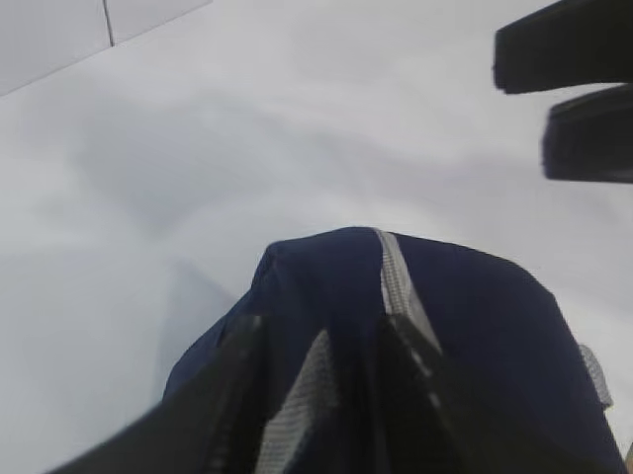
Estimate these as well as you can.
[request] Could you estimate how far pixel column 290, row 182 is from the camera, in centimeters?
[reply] Roughly 43.1 centimeters from the viewpoint.
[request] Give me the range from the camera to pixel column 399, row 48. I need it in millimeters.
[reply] It's roughly 568 millimeters from the lens.
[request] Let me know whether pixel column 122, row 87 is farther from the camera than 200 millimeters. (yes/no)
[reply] Yes
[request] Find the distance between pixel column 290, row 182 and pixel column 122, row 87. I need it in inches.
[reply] Around 7.3 inches, point to point.
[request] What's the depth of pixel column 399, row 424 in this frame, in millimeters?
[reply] 101 millimeters, roughly.
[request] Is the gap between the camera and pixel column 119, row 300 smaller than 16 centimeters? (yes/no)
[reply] No
